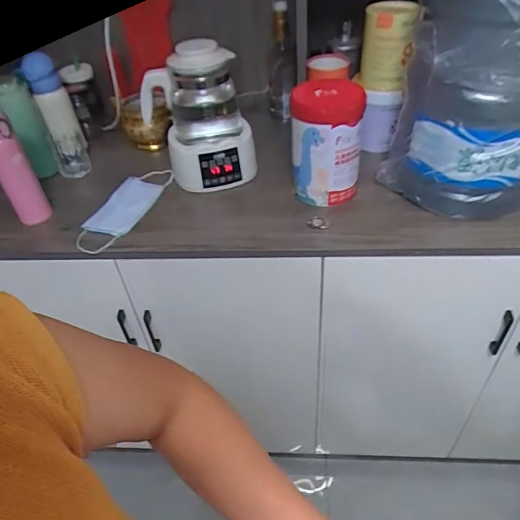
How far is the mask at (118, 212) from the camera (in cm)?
87.5
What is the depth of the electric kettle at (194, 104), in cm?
86.1
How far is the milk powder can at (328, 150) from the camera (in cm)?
82.0
